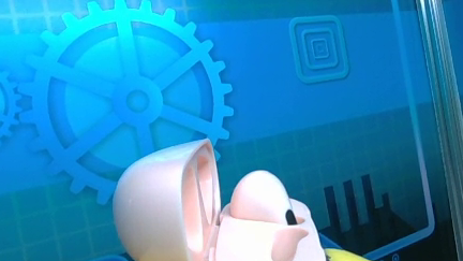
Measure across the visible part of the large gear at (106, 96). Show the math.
Actual size: about 26.8 cm
Edges: (39, 133), (210, 41)
Size in pixels = sqrt((210 - 39)^2 + (133 - 41)^2) = 194 px
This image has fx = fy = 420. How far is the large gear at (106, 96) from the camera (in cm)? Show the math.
Depth = focal length * actual size / size in pixels = 420 * 26.8 / 194 = 58.0 cm
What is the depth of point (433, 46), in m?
0.846
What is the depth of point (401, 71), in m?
0.827
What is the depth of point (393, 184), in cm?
79.9
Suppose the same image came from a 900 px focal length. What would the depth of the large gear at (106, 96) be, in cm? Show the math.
Depth = focal length * actual size / size in pixels = 900 * 26.8 / 194 = 124.3 cm
